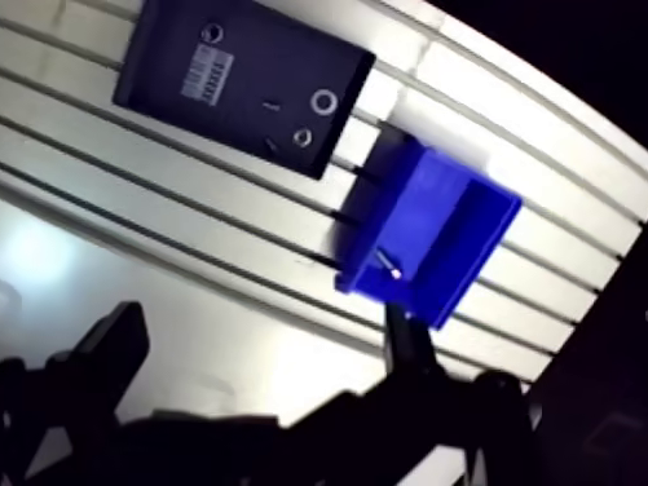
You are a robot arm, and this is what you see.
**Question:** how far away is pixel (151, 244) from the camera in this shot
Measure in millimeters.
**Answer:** Pixel (151, 244) sits about 506 mm away.

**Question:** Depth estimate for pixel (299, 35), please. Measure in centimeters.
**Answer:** Close to 41.5 cm.

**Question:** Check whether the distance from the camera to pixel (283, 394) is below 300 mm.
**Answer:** No.

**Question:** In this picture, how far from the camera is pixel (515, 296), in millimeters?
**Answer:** The camera is 536 mm from pixel (515, 296).

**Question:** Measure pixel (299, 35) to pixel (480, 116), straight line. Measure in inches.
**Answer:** 7.5 in

